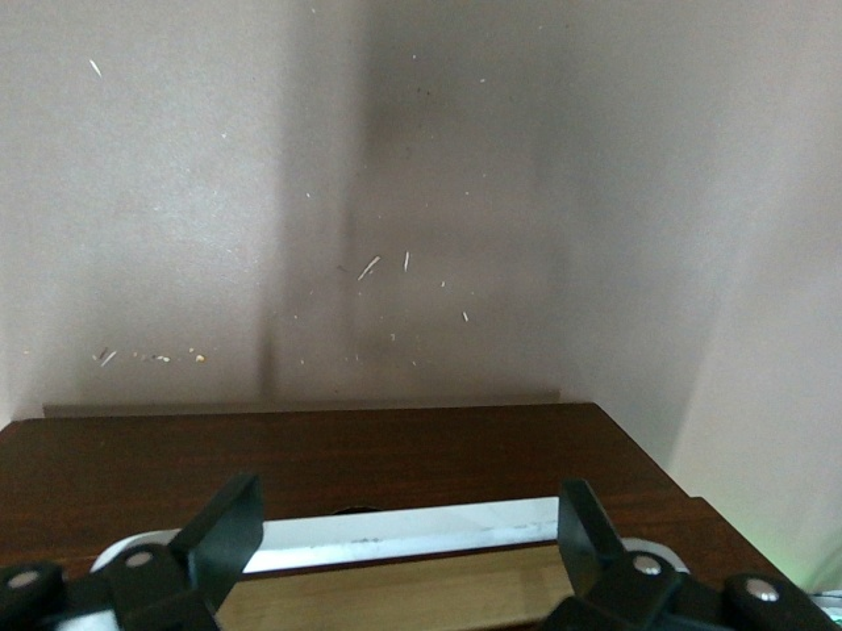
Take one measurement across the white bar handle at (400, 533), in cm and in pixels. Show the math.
Real span: about 1.5 cm
Edges: (398, 510), (403, 556)
Span in pixels = sqrt((403 - 398)^2 + (556 - 510)^2) = 46 px
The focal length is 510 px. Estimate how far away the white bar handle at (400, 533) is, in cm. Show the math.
Depth = focal length * real span / span in pixels = 510 * 1.5 / 46 = 16.6 cm
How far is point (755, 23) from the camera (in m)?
0.279
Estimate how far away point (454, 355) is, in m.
0.314
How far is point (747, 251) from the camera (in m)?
0.334
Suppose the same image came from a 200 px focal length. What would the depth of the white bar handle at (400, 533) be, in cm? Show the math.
Depth = focal length * real span / span in pixels = 200 * 1.5 / 46 = 6.5 cm
